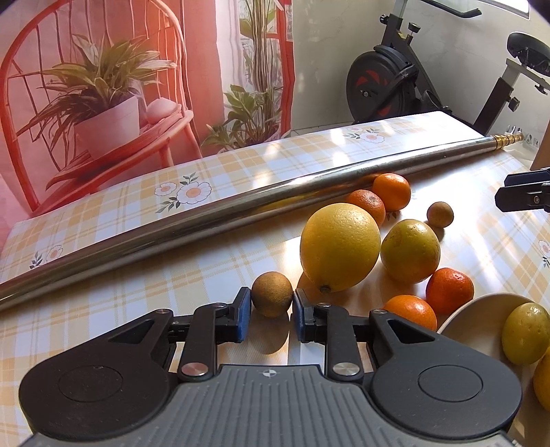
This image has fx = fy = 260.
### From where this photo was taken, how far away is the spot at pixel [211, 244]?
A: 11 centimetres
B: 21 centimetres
B

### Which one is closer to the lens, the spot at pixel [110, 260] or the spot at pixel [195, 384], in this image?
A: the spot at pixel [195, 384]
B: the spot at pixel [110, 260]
A

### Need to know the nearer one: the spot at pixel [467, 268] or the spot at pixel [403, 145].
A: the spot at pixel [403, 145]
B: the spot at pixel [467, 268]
B

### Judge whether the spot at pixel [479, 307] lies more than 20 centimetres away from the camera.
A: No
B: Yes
A

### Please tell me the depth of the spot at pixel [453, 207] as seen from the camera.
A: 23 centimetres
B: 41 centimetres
A

